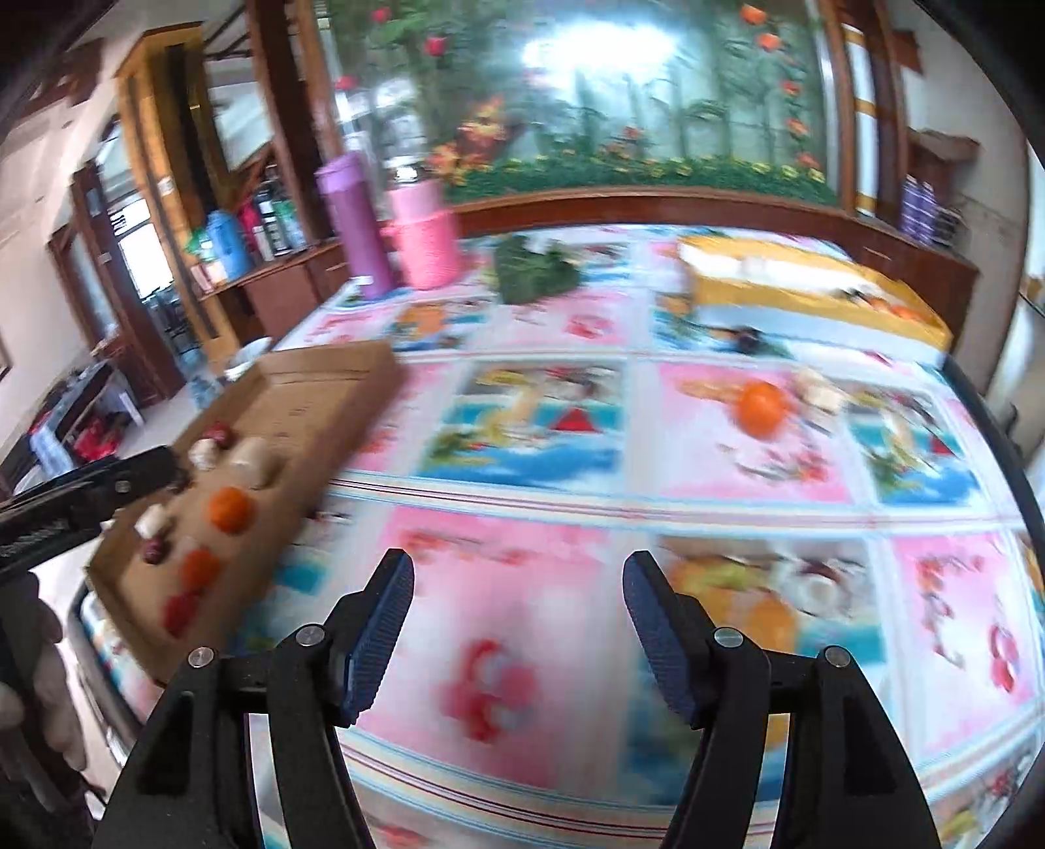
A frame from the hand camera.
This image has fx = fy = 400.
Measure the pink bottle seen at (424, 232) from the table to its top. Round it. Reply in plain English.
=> The pink bottle seen at (424, 232) stands 5 in high.
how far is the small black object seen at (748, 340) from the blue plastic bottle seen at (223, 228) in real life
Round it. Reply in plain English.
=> From the blue plastic bottle seen at (223, 228) to the small black object seen at (748, 340) it is 77 in.
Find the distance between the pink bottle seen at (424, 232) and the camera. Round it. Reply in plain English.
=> The image puts the pink bottle seen at (424, 232) at a depth of 17 in.
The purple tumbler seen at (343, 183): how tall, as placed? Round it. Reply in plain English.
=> The purple tumbler seen at (343, 183) stands 8 in high.
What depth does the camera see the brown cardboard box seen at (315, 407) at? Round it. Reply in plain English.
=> By my estimate, the brown cardboard box seen at (315, 407) is 13 in from the camera.
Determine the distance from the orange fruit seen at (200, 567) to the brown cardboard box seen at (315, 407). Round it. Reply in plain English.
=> In the real scene, the orange fruit seen at (200, 567) and the brown cardboard box seen at (315, 407) are separated by 7 in, point to point.
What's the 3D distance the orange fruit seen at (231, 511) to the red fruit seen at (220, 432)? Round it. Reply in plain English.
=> The orange fruit seen at (231, 511) and the red fruit seen at (220, 432) are 5 in apart.
